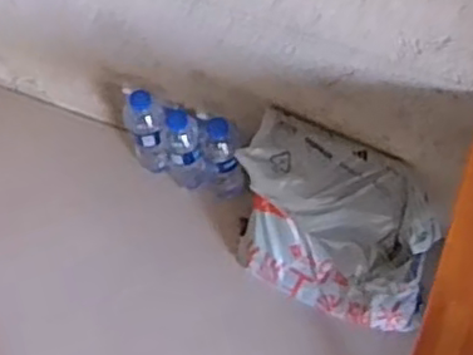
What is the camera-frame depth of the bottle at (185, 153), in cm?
130.1
